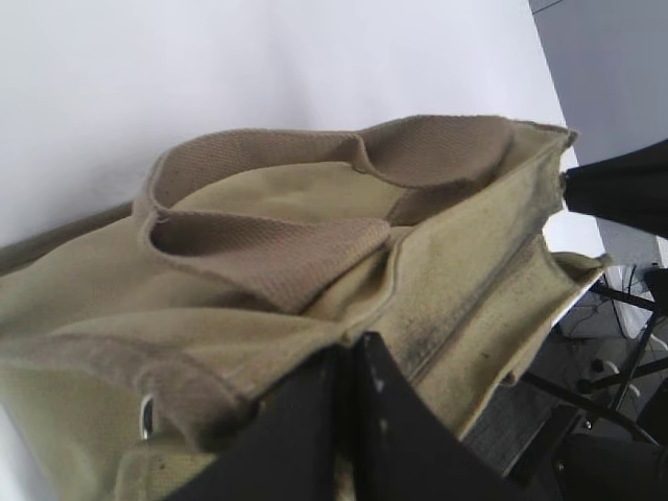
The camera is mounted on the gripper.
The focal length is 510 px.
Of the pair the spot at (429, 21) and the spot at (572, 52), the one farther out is the spot at (572, 52).
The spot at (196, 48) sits 0.264 m from the camera.
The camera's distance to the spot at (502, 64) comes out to 0.429 m.
